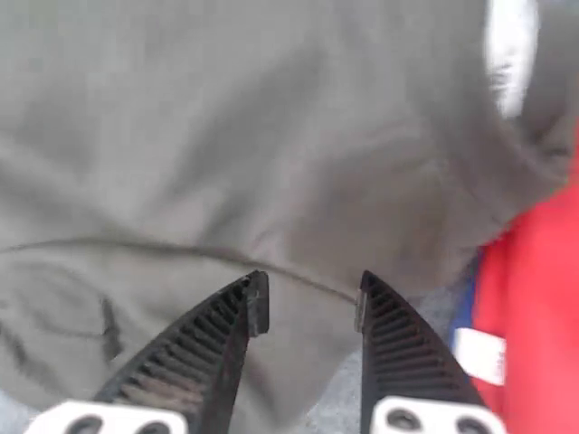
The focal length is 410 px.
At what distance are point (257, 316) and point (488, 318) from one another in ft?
0.234

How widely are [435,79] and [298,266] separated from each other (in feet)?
0.250

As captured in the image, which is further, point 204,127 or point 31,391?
point 31,391

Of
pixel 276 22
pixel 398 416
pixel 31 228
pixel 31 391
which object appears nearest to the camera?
pixel 398 416

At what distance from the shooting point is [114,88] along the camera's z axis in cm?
12.3

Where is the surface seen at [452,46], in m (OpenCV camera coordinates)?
(0.048, -0.053, 0.127)

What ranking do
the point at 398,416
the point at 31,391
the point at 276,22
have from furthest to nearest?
the point at 31,391 > the point at 276,22 > the point at 398,416

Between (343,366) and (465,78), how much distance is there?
12.1 centimetres

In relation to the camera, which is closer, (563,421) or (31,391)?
(563,421)

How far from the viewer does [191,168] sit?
131mm

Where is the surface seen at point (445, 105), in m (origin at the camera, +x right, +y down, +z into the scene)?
(0.047, -0.036, 0.132)

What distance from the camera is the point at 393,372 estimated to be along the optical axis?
8.9 cm

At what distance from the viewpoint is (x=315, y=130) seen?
0.127 metres

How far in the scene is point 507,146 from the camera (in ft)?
0.427

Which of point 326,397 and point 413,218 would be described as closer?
point 413,218

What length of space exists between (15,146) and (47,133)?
0.043ft

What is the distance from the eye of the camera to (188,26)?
0.390 ft

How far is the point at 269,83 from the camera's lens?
0.402 feet

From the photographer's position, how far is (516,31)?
126mm

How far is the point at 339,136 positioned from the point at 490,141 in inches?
1.96

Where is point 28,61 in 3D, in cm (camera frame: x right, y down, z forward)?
(-7.9, -4.6, 11.9)

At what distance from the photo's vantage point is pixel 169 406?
7.7 centimetres

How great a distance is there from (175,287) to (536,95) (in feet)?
0.449
